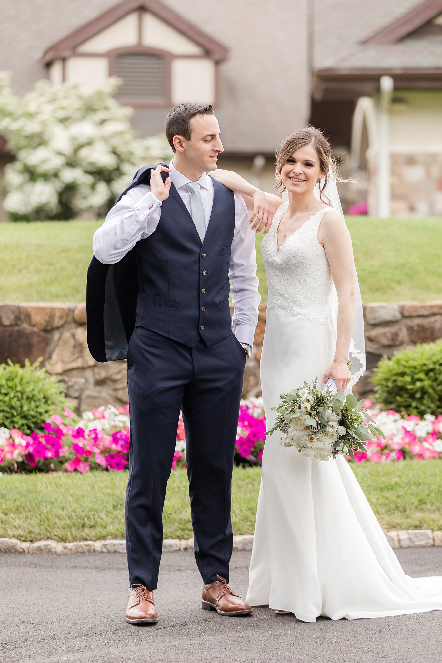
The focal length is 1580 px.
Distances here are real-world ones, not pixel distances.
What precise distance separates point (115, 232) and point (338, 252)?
1.32 metres

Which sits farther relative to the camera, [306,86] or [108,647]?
[306,86]

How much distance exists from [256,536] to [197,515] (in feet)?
1.30

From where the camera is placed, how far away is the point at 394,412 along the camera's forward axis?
50.9 ft

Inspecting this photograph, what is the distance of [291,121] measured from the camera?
39.3 metres

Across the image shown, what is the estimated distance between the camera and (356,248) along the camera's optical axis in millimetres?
20352

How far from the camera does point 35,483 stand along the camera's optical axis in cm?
1262

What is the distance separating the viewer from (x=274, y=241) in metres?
8.82

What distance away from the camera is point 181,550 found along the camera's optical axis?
440 inches

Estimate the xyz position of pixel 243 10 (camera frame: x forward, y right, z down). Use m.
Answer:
(43.00, 0.61, -8.73)

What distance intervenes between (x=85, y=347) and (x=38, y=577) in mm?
6640

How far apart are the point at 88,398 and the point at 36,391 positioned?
5.62 ft

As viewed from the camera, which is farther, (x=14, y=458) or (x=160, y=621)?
(x=14, y=458)

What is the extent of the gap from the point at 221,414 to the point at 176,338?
0.59 metres

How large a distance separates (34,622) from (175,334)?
5.68 ft

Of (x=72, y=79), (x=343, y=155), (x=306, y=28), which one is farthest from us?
(x=306, y=28)

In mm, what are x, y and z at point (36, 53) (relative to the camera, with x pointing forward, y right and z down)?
(40238, -4709, -7090)

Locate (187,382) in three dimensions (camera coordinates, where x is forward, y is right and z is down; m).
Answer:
(8.19, -0.18, 0.26)

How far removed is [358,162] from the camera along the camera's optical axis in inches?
1430

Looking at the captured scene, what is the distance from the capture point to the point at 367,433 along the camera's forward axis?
27.0 ft

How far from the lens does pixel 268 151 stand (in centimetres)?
3744

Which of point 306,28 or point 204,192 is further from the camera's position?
point 306,28

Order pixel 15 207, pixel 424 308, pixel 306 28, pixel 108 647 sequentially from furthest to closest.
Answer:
pixel 306 28 > pixel 15 207 > pixel 424 308 > pixel 108 647
